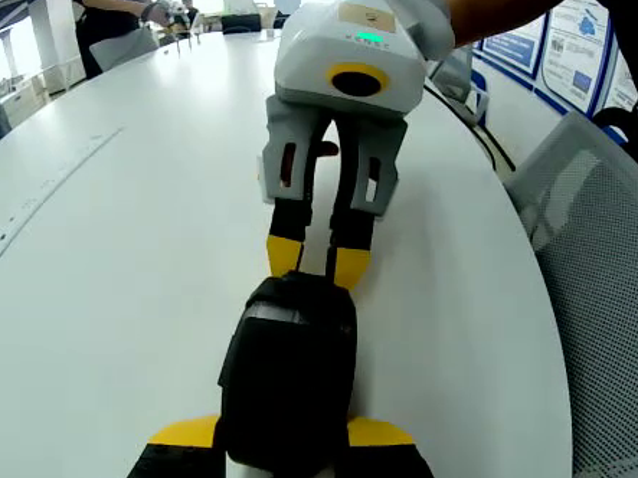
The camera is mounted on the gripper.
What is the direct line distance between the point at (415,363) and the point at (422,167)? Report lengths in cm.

Just about 25.0 cm.

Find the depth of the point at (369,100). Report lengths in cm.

It's about 14.2 cm away.

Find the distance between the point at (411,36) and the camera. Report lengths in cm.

12.5 cm from the camera.

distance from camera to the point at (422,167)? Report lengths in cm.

The depth is 35.1 cm.

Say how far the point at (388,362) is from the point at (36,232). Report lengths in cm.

Just about 37.3 cm.

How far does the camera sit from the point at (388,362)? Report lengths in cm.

It's 17.5 cm away.

